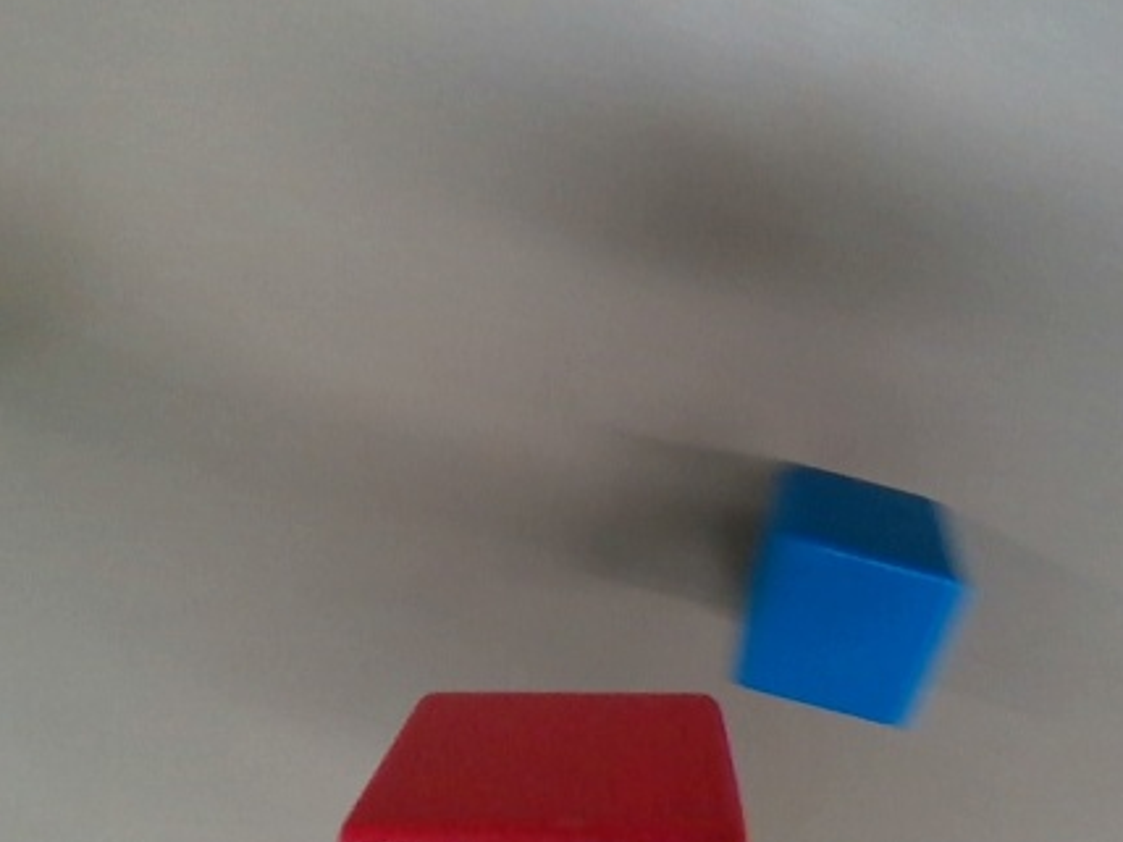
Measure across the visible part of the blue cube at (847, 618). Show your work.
Physical size ≈ 6.6 cm
Opposite edges: (824, 706), (882, 486)
Apparent size = √((882 - 824)² + (706 - 486)²) = 228 px
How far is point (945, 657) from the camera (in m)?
0.324
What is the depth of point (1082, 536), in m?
0.299
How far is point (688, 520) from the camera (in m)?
0.316
